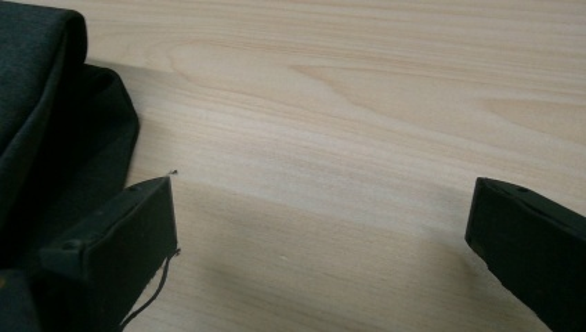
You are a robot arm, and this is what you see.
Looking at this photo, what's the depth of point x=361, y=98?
About 5.7 inches from the camera.

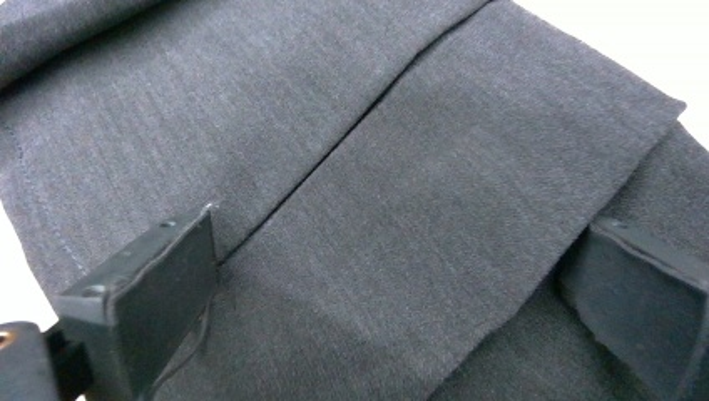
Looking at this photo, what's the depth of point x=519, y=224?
About 3.7 inches from the camera.

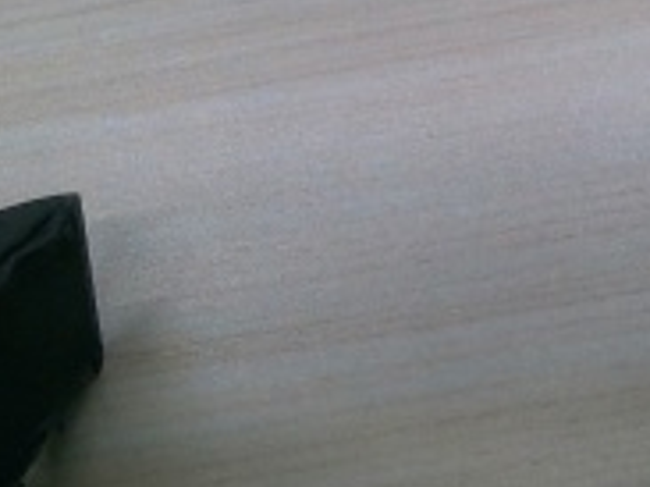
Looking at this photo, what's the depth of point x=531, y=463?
About 4.0 inches from the camera.

